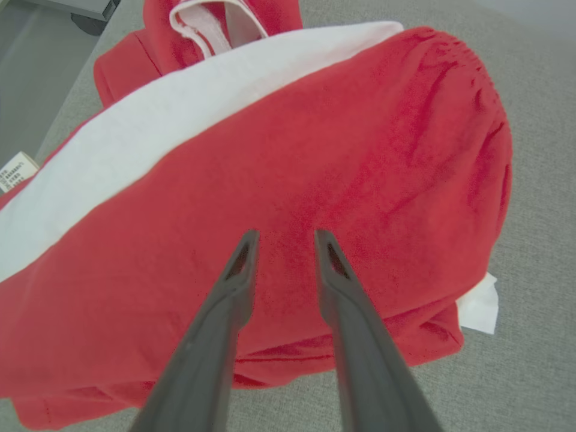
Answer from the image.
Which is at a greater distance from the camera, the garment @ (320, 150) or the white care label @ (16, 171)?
the white care label
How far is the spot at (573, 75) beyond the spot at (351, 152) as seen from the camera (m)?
0.112 metres
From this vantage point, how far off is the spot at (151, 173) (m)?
0.124 metres
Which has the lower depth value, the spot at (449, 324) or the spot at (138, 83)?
the spot at (449, 324)
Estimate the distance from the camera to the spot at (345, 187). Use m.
0.124 metres
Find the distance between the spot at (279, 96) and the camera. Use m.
0.122 metres
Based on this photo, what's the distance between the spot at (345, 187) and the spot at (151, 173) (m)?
0.082 metres
